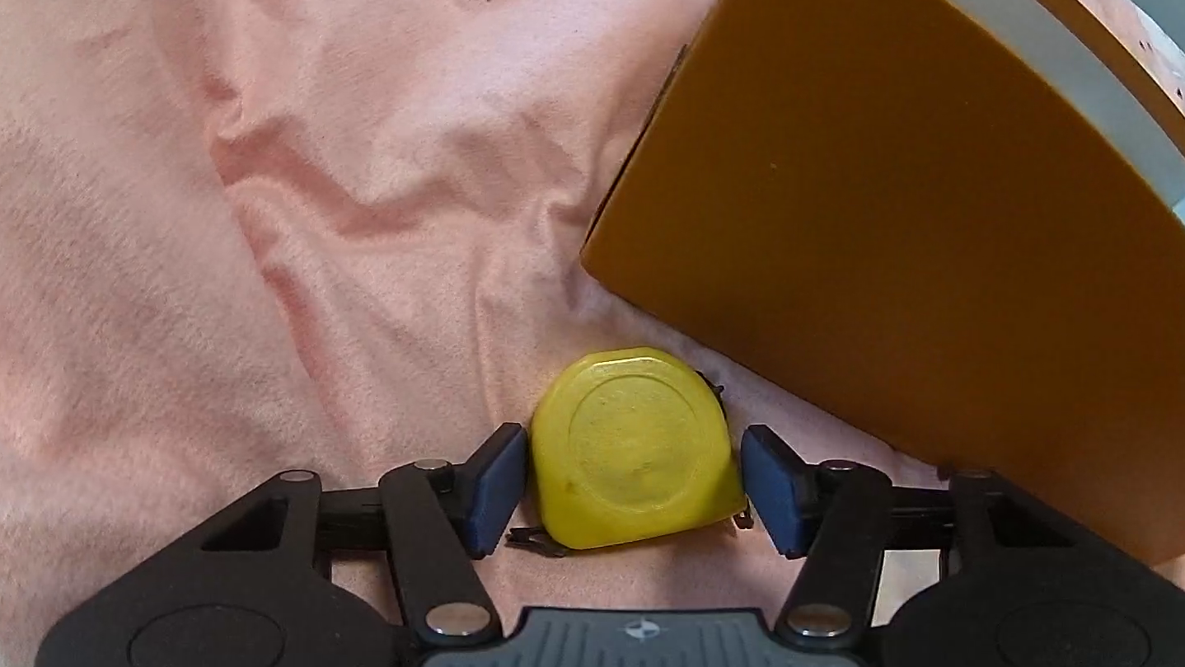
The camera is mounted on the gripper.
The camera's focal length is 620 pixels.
> In this image, is the yellow tape measure narrower than 3 cm? (Y/N)
N
> what depth is the wrinkled pink bedspread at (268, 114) at
I need it in cm. No need to be exact. Just the number.
14
